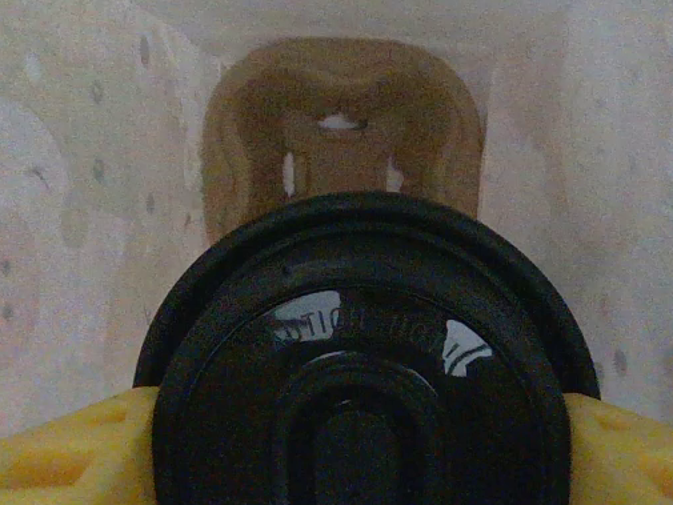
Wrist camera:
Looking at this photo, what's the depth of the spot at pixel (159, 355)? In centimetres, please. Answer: Estimated at 9.3 cm.
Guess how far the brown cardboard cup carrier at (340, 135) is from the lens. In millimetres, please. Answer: It's 226 mm away.
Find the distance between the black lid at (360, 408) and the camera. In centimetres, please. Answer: Depth: 7.7 cm.
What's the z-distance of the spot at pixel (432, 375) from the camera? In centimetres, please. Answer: About 7.8 cm.
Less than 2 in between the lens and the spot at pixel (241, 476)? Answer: no
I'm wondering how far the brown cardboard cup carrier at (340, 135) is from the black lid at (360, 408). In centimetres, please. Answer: My estimate is 16.7 cm.
